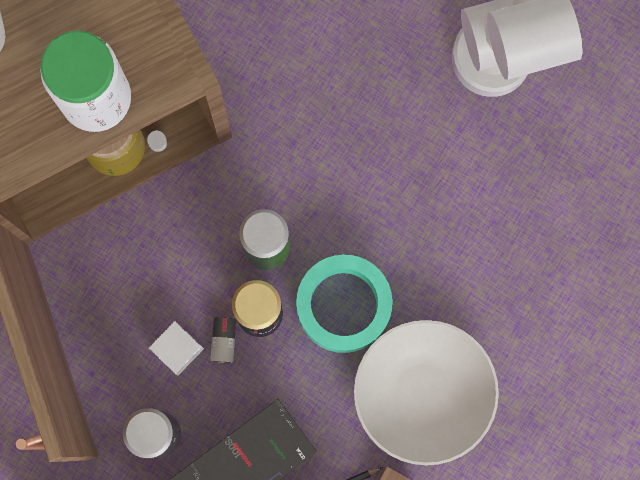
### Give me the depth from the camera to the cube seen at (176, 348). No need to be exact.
6 feet

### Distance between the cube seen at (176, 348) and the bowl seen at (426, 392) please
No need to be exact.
1 foot

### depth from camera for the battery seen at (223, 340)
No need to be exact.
6 feet

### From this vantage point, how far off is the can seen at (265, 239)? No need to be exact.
6 feet

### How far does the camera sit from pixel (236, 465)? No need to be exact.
6 feet

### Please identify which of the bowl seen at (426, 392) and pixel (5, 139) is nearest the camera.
Pixel (5, 139)

